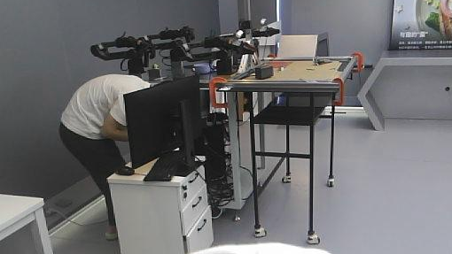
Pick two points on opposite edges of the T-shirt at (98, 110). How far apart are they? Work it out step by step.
Real size ≈ 36.9 cm
Edges: (84, 135), (120, 74)
Size in the image = √((120 − 84)² + (135 − 74)²) = 71 px
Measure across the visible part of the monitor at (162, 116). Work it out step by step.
Real size ≈ 36.8 cm
Edges: (161, 83), (165, 154)
Size in the image = √((165 − 161)² + (154 − 83)²) = 71 px
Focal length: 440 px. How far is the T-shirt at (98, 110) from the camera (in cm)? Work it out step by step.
Distance = focal length × real size ÷ size in the image = 440 × 36.9 ÷ 71 = 228.7 cm
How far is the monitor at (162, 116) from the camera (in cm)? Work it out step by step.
Distance = focal length × real size ÷ size in the image = 440 × 36.8 ÷ 71 = 228.1 cm
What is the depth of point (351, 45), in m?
5.17
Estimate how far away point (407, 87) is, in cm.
486.0
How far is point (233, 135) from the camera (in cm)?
289.1
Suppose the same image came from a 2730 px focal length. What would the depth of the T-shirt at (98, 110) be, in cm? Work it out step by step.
Distance = focal length × real size ÷ size in the image = 2730 × 36.9 ÷ 71 = 1418.8 cm
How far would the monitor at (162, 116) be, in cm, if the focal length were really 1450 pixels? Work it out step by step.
Distance = focal length × real size ÷ size in the image = 1450 × 36.8 ÷ 71 = 751.5 cm
